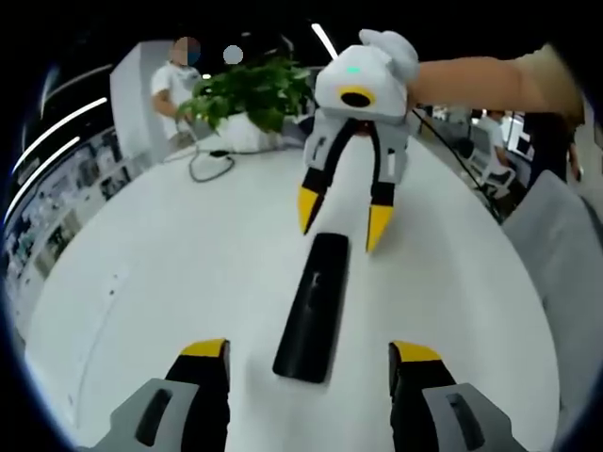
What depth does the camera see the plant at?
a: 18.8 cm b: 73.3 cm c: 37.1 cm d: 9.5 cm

c

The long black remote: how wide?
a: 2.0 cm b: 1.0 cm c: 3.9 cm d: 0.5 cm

c

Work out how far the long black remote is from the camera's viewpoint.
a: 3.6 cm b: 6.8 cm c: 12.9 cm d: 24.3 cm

c

